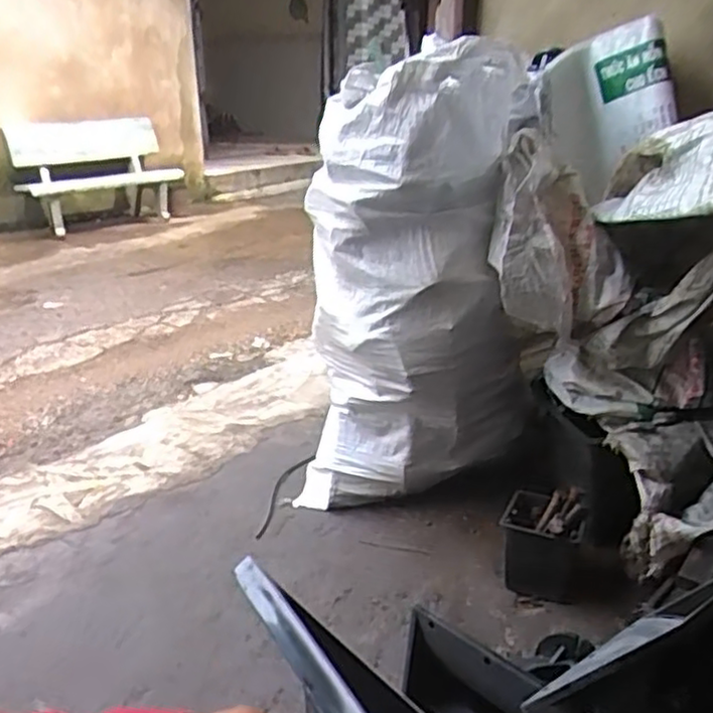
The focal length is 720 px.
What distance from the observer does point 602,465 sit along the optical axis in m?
1.279

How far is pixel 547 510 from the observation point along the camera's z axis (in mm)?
1253

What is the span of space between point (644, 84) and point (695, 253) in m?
0.553

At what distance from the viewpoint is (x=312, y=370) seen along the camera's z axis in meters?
2.326

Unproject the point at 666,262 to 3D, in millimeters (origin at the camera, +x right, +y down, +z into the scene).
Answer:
(545, -166, 1276)

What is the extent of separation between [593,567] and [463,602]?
9.73 inches

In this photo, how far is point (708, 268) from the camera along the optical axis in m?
1.144

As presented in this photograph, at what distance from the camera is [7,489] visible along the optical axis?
170.2 cm

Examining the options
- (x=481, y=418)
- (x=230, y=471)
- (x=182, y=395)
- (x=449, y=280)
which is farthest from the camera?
(x=182, y=395)

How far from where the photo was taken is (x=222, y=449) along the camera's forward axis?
69.28 inches

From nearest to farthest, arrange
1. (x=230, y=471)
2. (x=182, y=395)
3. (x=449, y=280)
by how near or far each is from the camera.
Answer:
(x=449, y=280), (x=230, y=471), (x=182, y=395)

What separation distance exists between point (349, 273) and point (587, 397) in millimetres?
491

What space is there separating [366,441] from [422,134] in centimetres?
60.4

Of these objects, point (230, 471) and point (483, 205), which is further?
point (230, 471)

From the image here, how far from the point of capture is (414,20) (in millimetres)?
2695

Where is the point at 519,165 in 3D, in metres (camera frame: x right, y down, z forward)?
(0.289, -0.339, 1.287)

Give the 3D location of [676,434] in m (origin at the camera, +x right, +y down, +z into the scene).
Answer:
(0.559, 0.137, 1.268)

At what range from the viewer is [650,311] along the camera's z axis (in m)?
1.203

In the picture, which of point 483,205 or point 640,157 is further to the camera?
point 483,205

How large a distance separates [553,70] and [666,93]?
247 mm

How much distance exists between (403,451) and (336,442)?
14.6 cm

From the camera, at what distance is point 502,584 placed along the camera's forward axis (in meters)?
1.283

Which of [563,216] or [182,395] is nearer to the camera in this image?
[563,216]
